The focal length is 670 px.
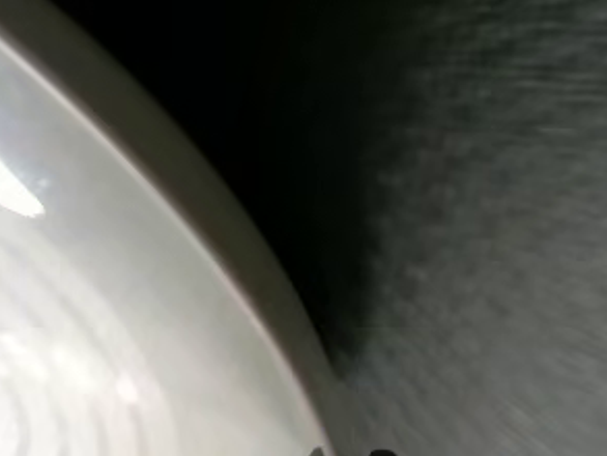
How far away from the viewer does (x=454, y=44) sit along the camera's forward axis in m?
0.08

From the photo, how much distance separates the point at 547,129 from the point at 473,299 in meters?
0.03

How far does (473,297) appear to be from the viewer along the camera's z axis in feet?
0.33

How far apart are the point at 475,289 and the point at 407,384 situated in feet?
0.08

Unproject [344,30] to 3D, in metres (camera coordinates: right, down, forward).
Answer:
(0.005, -0.024, 0.081)

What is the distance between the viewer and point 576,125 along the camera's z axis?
0.08 metres

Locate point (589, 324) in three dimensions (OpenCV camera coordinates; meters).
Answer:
(0.044, 0.015, 0.099)

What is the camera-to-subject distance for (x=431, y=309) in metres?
0.10

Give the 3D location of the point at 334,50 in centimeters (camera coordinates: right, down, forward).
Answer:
(0.4, -2.2, 8.3)

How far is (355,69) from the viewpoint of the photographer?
8.3 cm

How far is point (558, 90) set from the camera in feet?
0.26

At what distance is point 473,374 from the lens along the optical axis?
11.0 cm

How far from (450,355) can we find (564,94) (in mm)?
48

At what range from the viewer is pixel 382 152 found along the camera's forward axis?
0.09 m

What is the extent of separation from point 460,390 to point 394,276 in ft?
0.09

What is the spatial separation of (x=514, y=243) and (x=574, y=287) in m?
0.01

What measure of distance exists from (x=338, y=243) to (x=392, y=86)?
26mm

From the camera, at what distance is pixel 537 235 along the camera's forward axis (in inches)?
3.61
